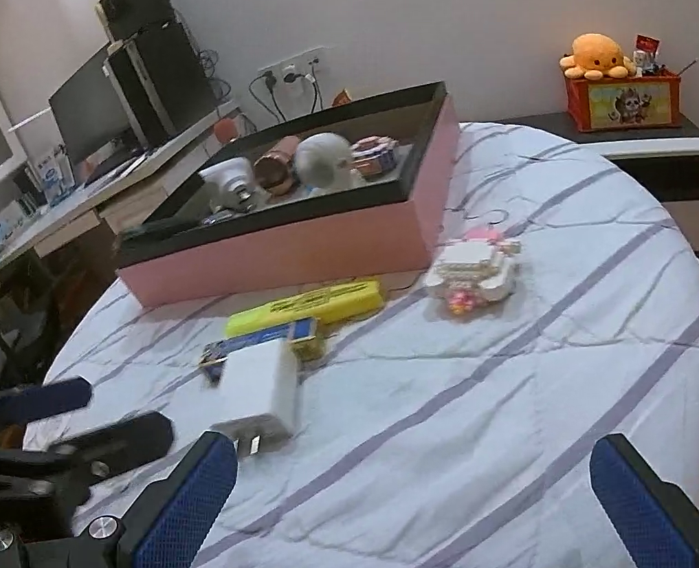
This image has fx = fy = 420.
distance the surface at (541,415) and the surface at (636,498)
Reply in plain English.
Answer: My estimate is 79 mm.
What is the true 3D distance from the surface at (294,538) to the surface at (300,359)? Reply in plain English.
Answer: Somewhere around 102 mm.
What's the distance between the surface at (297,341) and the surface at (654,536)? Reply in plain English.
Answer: About 192 mm, straight-line.
